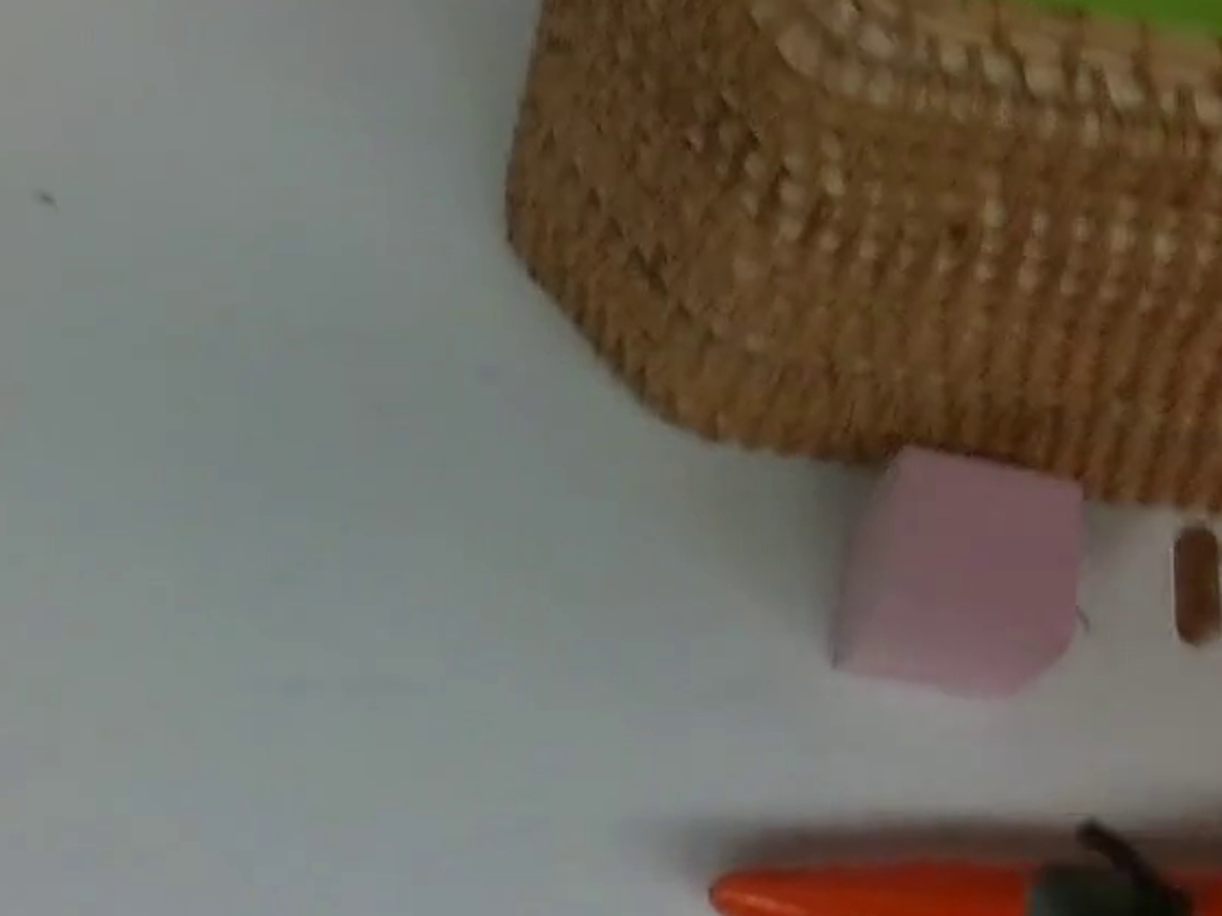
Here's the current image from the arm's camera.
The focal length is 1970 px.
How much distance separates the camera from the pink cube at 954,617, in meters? 0.35 meters
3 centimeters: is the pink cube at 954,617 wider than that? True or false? true
